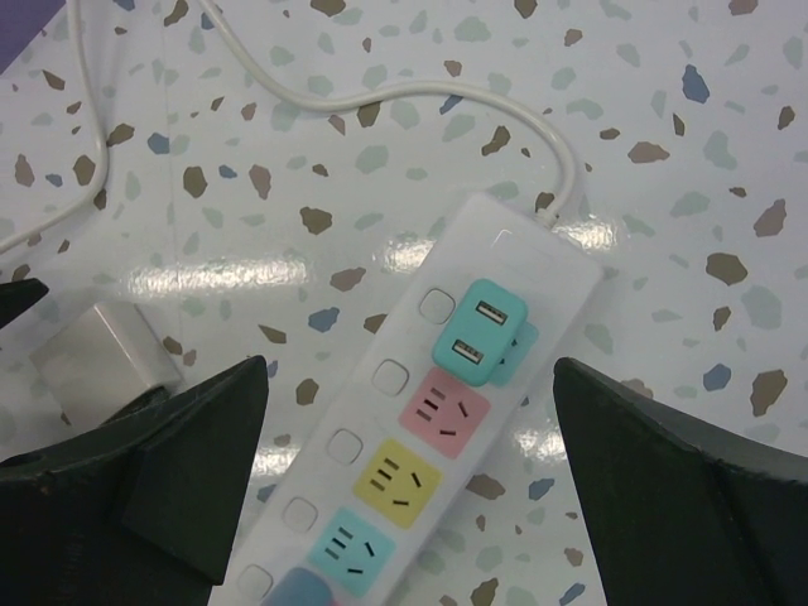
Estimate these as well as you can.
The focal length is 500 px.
**Question:** To grasp the teal charger @ <481, 331>, what opening width is needed? Reply in plain English.
**Answer:** Somewhere near 2.6cm.

**Question:** Quick question, how long is the teal charger @ <481, 331>? Reply in plain English.
**Answer:** About 3.9cm.

**Question:** Between the white power strip @ <408, 429> and the teal charger @ <481, 331>, what's closest to the camera? Reply in plain English.
**Answer:** I'd say the teal charger.

